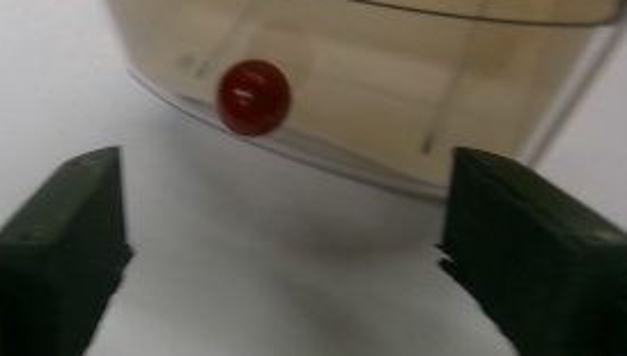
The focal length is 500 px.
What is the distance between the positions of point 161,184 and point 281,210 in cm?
4.2

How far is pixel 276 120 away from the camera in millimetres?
121

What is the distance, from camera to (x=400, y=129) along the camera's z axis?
6.64 inches

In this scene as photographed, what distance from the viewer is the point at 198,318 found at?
0.466 feet

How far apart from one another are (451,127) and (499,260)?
0.087 meters

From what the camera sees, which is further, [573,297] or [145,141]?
[145,141]

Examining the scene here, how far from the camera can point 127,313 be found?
0.468 ft

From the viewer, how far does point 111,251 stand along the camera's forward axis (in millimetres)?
85

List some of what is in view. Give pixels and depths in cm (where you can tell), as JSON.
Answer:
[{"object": "translucent drawer", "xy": [357, 24]}, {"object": "knob", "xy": [253, 97], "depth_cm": 11.5}]

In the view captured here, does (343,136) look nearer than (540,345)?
No

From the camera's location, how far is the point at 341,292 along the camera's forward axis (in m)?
0.147

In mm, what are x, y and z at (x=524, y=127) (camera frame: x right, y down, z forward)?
(68, -17, 173)

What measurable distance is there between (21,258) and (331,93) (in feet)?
0.418

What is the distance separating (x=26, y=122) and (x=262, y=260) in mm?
110

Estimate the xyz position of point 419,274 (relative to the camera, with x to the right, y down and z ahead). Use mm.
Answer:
(29, 27, 149)

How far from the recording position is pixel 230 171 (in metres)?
0.168

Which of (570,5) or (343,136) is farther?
(570,5)

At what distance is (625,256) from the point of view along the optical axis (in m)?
0.073
